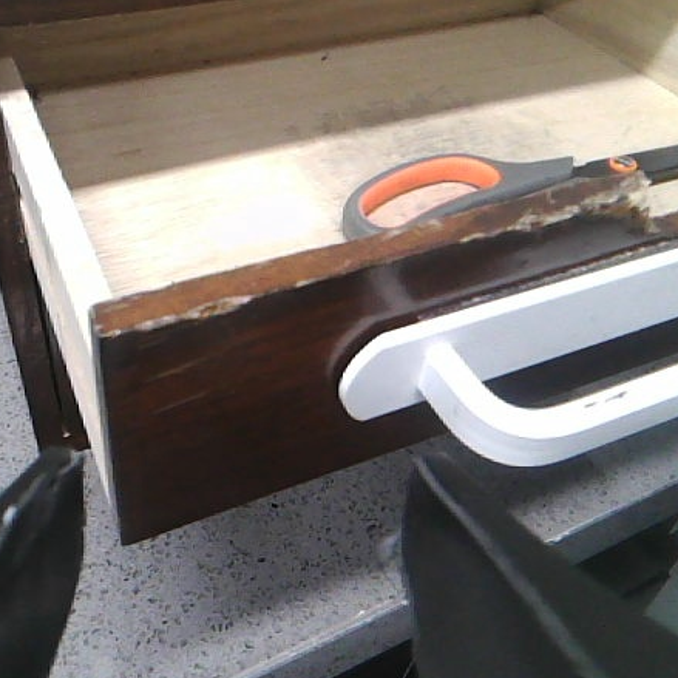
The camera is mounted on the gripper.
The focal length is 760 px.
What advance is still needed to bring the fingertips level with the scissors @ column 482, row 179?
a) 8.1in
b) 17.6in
a) 8.1in
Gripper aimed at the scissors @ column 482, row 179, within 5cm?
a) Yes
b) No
b) No
